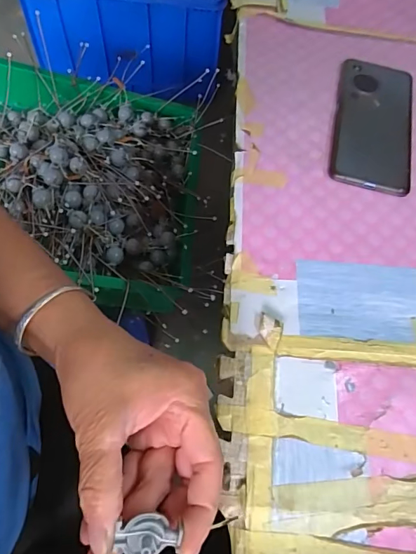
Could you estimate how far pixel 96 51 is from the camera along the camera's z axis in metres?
1.197

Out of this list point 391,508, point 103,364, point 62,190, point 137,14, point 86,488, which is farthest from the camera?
point 137,14

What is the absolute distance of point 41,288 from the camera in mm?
293

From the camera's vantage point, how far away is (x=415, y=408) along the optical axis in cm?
30.4

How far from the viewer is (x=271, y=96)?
1.329 feet

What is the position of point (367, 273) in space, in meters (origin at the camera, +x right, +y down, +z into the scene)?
(0.136, -0.004, 0.347)

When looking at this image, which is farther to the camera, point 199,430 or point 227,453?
point 227,453

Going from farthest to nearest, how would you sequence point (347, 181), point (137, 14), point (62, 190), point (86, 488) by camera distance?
point (137, 14), point (62, 190), point (347, 181), point (86, 488)

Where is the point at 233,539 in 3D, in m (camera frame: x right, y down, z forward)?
(0.017, 0.172, 0.279)

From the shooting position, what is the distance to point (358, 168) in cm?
37.7

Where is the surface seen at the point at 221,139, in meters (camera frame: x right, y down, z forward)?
(0.022, -0.228, 0.664)

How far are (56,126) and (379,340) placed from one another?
57.3 centimetres

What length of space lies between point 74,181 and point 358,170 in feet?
1.299

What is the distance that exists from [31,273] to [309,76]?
0.343 m

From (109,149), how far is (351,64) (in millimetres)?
360

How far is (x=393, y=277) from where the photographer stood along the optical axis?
0.347 metres

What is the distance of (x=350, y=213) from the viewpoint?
1.206 feet

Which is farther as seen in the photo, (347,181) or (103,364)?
(347,181)

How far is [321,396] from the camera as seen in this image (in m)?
0.305

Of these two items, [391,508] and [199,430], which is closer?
[199,430]

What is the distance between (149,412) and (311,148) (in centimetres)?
28.7

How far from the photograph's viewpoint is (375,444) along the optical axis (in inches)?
11.57

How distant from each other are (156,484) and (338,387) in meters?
0.146
